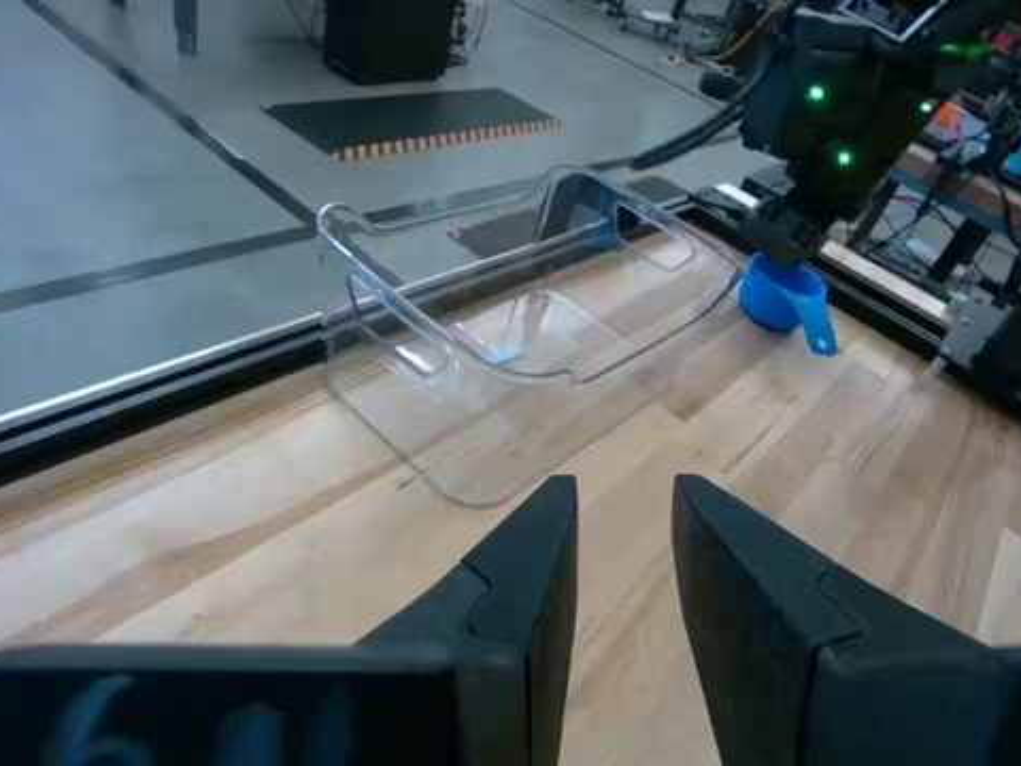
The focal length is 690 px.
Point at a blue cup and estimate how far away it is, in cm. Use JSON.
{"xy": [781, 290], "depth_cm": 62.5}
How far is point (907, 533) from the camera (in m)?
0.48
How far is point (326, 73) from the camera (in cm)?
321.9
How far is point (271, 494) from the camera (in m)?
0.35
